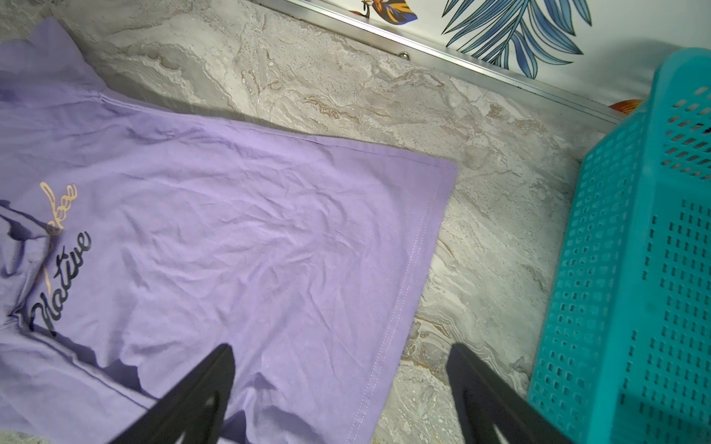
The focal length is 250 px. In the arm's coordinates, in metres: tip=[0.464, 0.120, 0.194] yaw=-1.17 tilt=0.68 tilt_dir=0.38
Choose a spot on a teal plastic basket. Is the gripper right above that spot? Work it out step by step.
Teal plastic basket: pixel (620, 319)
Going straight down, the gripper lands at: (342, 305)
Error right in the image ≈ 0.188 m
Error up in the image ≈ 0.003 m
Image right, in the arm's axes = (cos(yaw), sin(yaw)) = (cos(-1.17), sin(-1.17)) = (0.390, -0.921)
Image up, in the arm's axes = (-sin(yaw), cos(yaw)) = (0.921, 0.390)
Move = error right · image right + error up · image up = 0.188 · (0.390, -0.921) + 0.003 · (0.921, 0.390) = (0.076, -0.172) m
Target = tip + move = (0.464, 0.120) + (0.076, -0.172) = (0.540, -0.052) m
Length of the move = √(0.076² + (-0.172)²) = 0.188 m
Lined up (within 0.02 m)? 0.188 ≥ 0.02, so no
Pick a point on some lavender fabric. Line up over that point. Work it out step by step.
Lavender fabric: pixel (191, 233)
Going straight down, the gripper lands at: (342, 305)
Error right in the image ≈ -0.173 m
Error up in the image ≈ 0.072 m
Image right, in the arm's axes = (cos(yaw), sin(yaw)) = (cos(-1.17), sin(-1.17)) = (0.390, -0.921)
Image up, in the arm's axes = (-sin(yaw), cos(yaw)) = (0.921, 0.390)
Move = error right · image right + error up · image up = -0.173 · (0.390, -0.921) + 0.072 · (0.921, 0.390) = (-0.001, 0.187) m
Target = tip + move = (0.464, 0.120) + (-0.001, 0.187) = (0.463, 0.307) m
Length of the move = √((-0.001)² + 0.187²) = 0.187 m
Already lined up (within 0.02 m)? 0.187 ≥ 0.02, so no
